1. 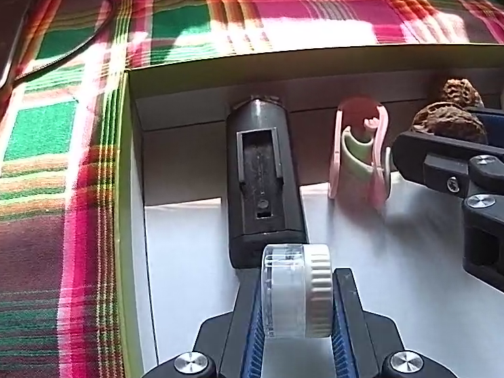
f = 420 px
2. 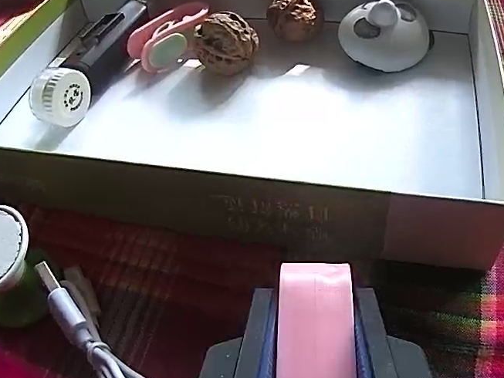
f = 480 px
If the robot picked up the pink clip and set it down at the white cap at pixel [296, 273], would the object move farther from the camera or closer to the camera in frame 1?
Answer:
closer
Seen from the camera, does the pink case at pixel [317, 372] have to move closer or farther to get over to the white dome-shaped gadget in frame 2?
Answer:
farther
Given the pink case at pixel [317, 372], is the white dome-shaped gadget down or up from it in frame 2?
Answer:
up
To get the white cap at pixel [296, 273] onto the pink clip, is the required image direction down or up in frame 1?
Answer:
up
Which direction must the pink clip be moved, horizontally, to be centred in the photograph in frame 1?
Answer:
left
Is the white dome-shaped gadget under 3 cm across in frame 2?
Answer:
No
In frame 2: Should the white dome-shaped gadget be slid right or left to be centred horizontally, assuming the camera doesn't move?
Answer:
left
